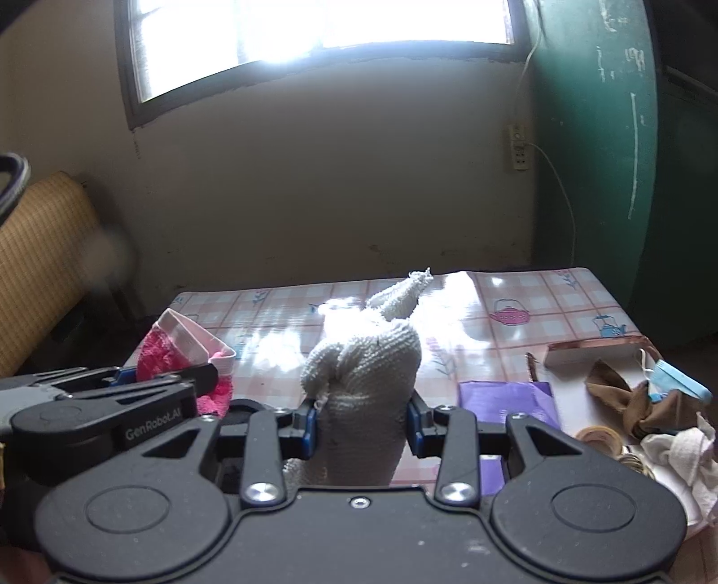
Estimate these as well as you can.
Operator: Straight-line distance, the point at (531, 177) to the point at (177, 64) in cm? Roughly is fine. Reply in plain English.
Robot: From the point at (531, 177) to the point at (177, 64) it is 134cm.
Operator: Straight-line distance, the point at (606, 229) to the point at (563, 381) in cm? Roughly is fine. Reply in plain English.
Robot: From the point at (606, 229) to the point at (563, 381) it is 59cm.
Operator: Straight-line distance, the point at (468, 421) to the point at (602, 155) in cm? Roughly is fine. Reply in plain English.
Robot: From the point at (468, 421) to the point at (602, 155) it is 89cm.
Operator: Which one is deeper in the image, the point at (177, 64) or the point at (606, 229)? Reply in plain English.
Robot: Depth comparison of the point at (606, 229) and the point at (177, 64): the farther is the point at (177, 64).
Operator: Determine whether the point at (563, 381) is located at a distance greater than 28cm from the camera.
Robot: yes
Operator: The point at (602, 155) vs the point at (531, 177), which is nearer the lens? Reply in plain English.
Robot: In the comparison between the point at (602, 155) and the point at (531, 177), the closer to the camera is the point at (602, 155).
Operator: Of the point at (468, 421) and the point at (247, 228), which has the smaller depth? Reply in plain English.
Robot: Comparing the point at (468, 421) with the point at (247, 228), the nearer to the camera is the point at (468, 421).
